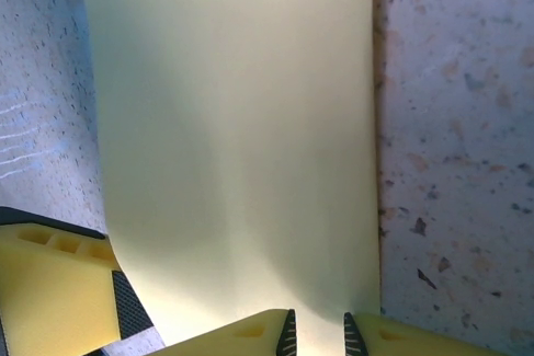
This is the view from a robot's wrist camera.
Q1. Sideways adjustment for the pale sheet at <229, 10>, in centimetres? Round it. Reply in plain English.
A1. Close to 2 cm to the left.

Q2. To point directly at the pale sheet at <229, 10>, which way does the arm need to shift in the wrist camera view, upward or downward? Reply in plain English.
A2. Nudge it up.

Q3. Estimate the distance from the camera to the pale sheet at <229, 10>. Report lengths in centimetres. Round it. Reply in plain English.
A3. Roughly 8 cm from the viewpoint.

